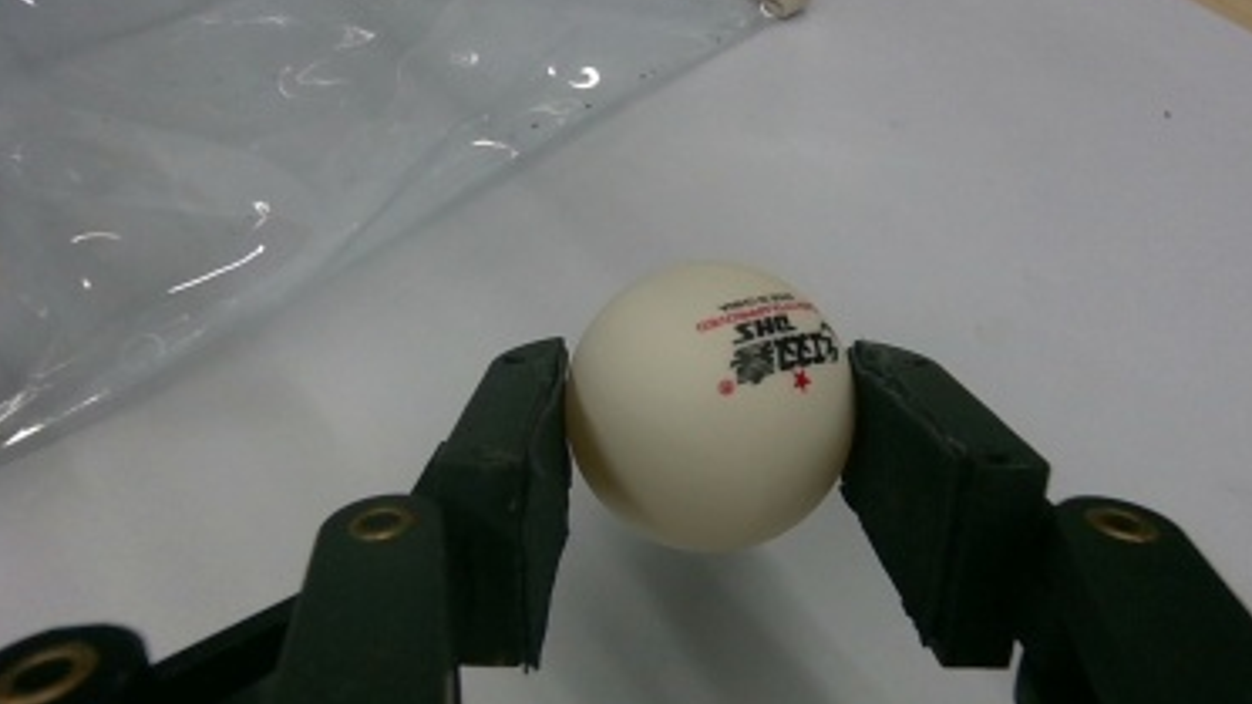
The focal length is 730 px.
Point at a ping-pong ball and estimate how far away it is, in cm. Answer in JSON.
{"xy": [711, 405], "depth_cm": 7.3}
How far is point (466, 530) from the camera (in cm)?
7.0
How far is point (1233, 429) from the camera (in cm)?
14.8
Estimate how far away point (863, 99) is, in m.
0.192
